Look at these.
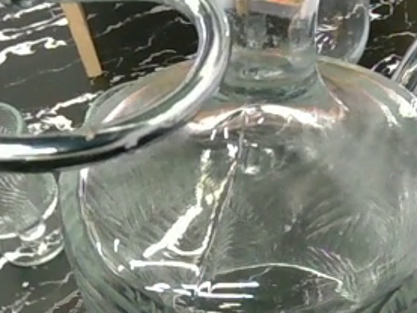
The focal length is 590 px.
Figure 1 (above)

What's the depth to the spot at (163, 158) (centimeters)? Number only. 9
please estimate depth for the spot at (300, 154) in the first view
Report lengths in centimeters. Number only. 9
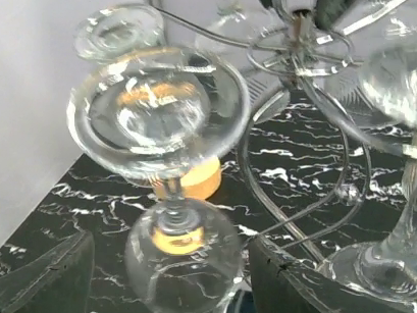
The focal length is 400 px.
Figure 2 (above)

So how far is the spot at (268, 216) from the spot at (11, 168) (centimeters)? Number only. 38
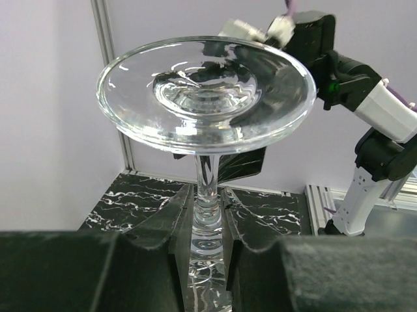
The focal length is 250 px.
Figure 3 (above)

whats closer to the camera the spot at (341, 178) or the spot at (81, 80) spot at (81, 80)
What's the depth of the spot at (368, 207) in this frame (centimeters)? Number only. 58
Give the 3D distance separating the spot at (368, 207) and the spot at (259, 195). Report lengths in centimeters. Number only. 41
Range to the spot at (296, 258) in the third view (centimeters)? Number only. 3
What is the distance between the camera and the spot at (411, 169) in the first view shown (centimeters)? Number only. 9
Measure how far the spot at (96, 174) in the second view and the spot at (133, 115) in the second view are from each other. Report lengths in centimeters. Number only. 55
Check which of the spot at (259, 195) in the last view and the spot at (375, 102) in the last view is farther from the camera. spot at (259, 195) in the last view
